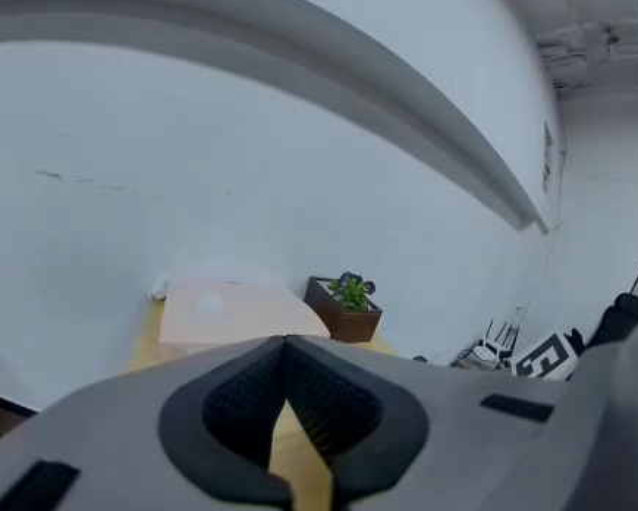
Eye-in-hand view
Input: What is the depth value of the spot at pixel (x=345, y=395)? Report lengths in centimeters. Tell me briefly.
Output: Looks like 7.6 cm.
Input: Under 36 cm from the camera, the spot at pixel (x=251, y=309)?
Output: no
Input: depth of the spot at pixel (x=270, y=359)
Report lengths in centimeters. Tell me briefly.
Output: About 9.5 cm from the camera.
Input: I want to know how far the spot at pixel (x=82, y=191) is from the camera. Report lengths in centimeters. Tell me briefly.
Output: About 32.2 cm from the camera.
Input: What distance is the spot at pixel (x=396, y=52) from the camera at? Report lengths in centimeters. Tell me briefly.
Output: The spot at pixel (x=396, y=52) sits about 42.7 cm away.
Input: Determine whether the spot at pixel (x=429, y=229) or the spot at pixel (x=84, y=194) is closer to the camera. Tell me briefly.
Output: the spot at pixel (x=84, y=194)
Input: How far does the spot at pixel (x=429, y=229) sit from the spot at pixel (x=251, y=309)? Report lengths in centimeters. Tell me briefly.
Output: Close to 77.3 cm.
